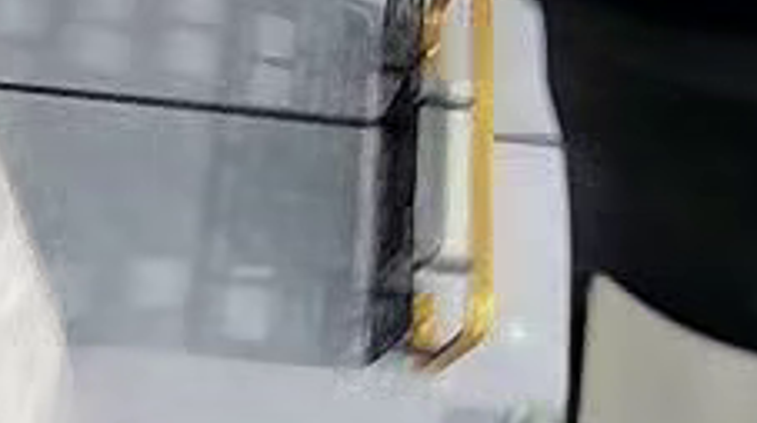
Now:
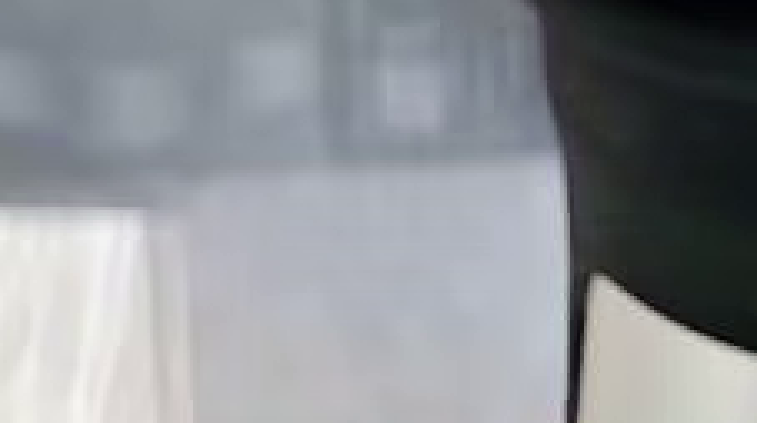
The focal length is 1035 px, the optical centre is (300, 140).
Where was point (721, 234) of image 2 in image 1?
on the gripper
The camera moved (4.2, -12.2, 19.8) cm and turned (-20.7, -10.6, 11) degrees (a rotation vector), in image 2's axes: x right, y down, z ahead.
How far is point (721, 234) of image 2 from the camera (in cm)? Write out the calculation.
Match in image 1: it moves with the camera, so can't triangulate
Depth ≈ 8.2 cm
